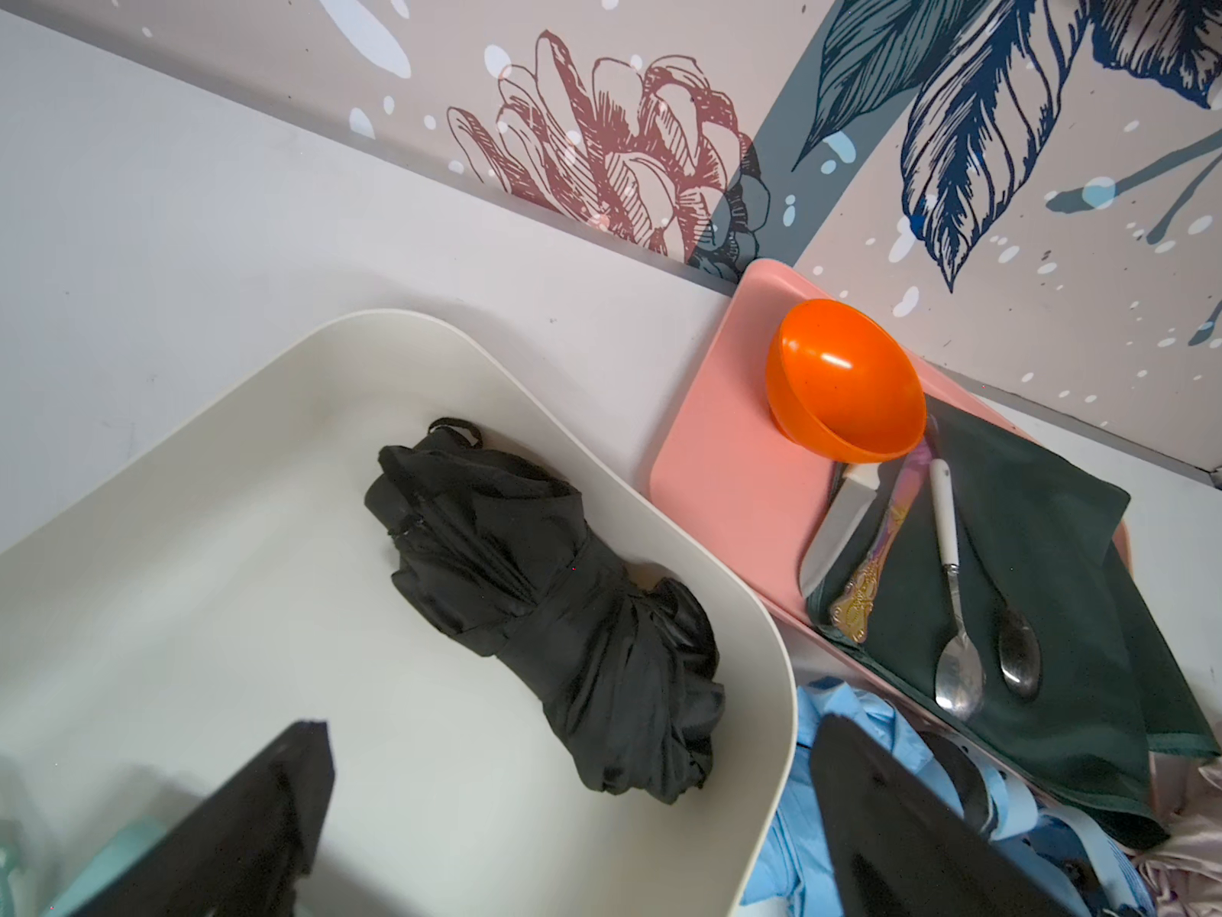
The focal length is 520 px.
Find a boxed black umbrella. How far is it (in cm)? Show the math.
Location: (546, 604)
Opposite edges: (404, 445), (712, 765)
Size in the image = √((712 − 404)² + (765 − 445)²) = 444 px
Actual size ≈ 18.1 cm
Distance from the camera = focal length × actual size ÷ size in the image = 520 × 18.1 ÷ 444 = 21.2 cm
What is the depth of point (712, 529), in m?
0.321
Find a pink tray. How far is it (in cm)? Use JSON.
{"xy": [714, 468], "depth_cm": 34.1}
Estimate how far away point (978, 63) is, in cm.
32.9
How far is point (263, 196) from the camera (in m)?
0.330
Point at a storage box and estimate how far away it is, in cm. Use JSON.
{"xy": [206, 556], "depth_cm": 23.6}
